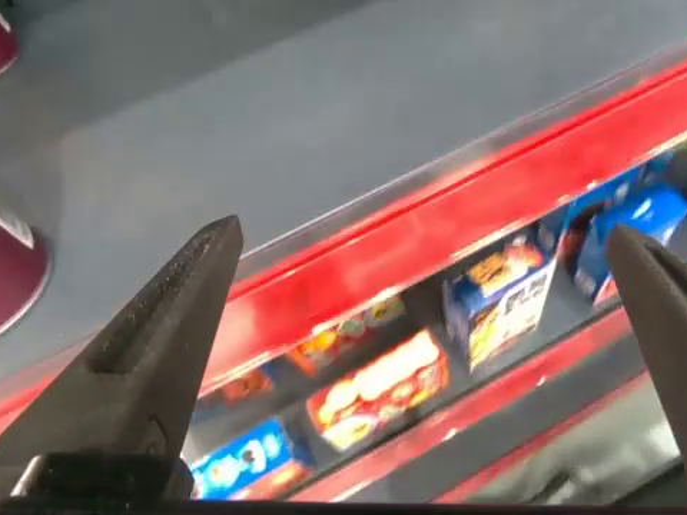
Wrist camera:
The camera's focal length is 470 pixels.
Depth reading at point x=623, y=445 in inches? No need to be exact.

35

What's the distance from my viewpoint to point x=139, y=339 in inches? No need to be exact.

4

Please verify whether the lens is less than 14 in from point x=395, y=73.

yes

Would point x=372, y=205 be more than 6.2 in from the camera in this shot?

yes

